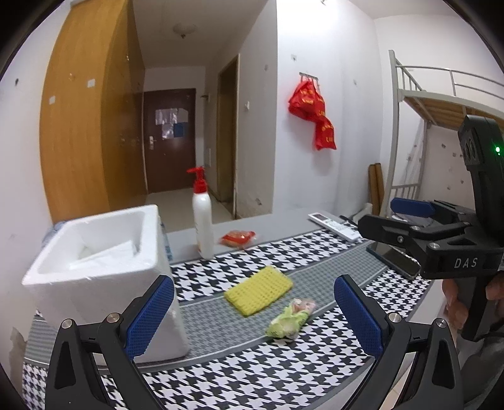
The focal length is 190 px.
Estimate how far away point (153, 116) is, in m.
2.920
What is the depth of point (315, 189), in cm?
171.1
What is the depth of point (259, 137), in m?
1.587
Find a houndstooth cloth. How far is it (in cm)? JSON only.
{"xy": [252, 372], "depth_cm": 19.3}
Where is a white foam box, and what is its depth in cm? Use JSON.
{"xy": [100, 271], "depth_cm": 12.7}
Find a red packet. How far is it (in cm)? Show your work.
Pixel: (237, 237)
Edges: (219, 239), (252, 240)
Span in pixels = √((252 − 219)² + (240 − 239)²) = 33 px
Real span ≈ 8.2 cm
Depth = focal length × real span / span in pixels = 190 × 8.2 / 33 = 47.2 cm
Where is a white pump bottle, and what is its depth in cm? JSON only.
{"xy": [201, 214], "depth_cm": 38.2}
